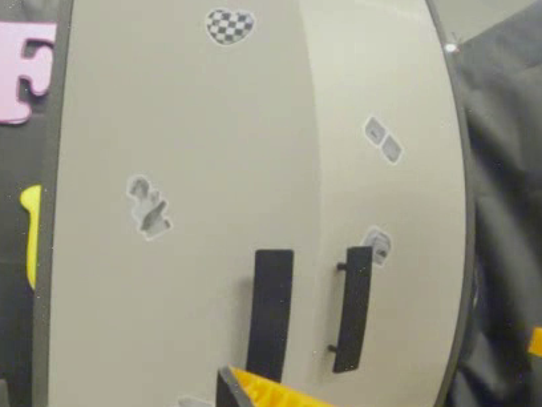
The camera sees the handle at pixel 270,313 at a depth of 13 in.
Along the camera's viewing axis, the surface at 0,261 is 30 in out.
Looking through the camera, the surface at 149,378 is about 15 in away.
